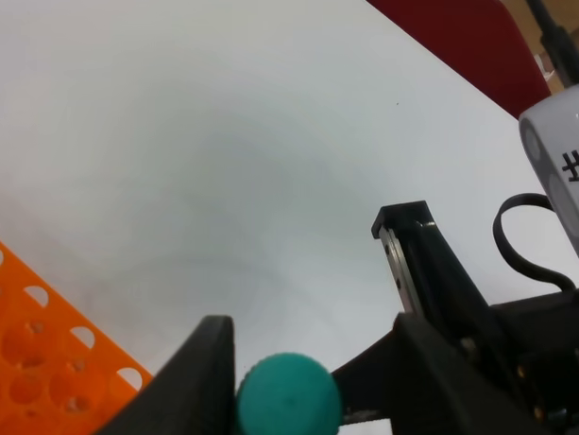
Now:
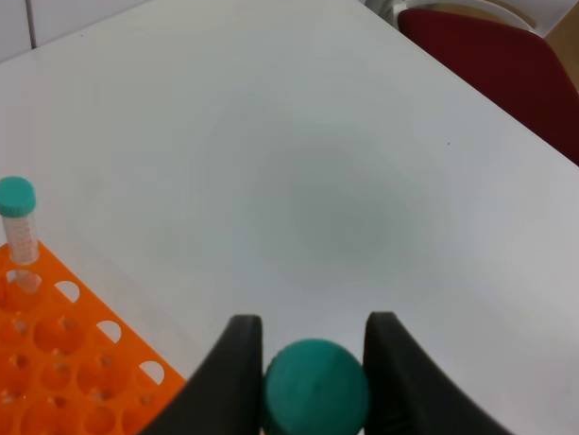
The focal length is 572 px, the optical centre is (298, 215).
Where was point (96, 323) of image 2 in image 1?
[23, 288]
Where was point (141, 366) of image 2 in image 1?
[72, 332]
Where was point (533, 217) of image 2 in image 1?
[480, 178]
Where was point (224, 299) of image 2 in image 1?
[164, 262]
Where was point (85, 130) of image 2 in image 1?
[13, 86]
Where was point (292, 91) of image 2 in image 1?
[237, 47]
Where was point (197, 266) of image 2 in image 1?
[136, 229]
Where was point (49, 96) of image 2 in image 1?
out of view
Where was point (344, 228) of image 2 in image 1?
[290, 189]
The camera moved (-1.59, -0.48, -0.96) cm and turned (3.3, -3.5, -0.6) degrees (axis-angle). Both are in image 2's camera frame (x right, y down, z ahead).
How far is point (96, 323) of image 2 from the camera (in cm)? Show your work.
Match in image 1: (23, 288)
Lens distortion: small
Without the rotation = (23, 288) rotated by (-3.3, 3.5, 0.6) degrees = (62, 317)
Disparity in x = 62 - 96 = -34 px
Pixels from centre = 62 - 298 = -236 px
Depth = (focal length · move right - pixels from centre · move ahead) / disparity = (572 · (-1.59) - (-236) · (-0.96)) / (-34) = (-909.48 - 226.56) / (-34) = -1136.04 / (-34) = 33.4 cm
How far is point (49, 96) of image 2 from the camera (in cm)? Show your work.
Match in image 1: out of view, so can't triangulate
Depth ≈ 47.1 cm
